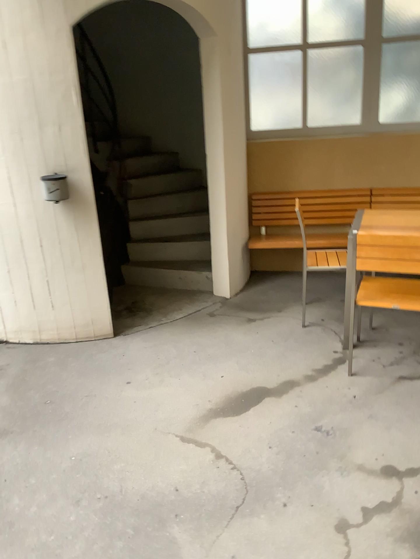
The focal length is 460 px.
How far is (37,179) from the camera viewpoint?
9.48 ft

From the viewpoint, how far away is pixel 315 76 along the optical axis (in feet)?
13.6

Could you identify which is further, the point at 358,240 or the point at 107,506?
the point at 358,240

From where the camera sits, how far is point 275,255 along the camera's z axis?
4.52 m

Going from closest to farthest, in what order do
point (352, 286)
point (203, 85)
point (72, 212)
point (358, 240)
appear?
point (358, 240) → point (352, 286) → point (72, 212) → point (203, 85)

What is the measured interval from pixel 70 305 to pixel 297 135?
2508 millimetres

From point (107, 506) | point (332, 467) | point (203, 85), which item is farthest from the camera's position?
point (203, 85)

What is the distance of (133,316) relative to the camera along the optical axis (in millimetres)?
3643

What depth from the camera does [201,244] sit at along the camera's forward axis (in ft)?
14.6

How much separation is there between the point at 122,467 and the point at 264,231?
9.06ft

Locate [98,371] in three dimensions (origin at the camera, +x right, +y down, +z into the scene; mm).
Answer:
(-675, 598, 2834)

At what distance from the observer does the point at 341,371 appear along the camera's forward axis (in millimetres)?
2660

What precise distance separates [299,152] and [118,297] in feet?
6.84

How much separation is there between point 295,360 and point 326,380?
264 mm

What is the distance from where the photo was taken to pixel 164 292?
412cm

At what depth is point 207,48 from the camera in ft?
11.0

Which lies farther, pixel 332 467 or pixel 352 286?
pixel 352 286

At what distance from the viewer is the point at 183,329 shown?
334 cm

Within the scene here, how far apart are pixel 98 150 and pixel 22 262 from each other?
1.57 m

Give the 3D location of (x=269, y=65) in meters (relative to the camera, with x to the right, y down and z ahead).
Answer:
(0.54, -1.86, 4.16)

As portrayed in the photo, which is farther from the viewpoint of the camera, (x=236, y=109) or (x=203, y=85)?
(x=236, y=109)

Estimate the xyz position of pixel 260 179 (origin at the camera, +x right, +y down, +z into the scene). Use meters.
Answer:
(0.48, -0.88, 4.31)

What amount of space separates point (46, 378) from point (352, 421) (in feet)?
5.77
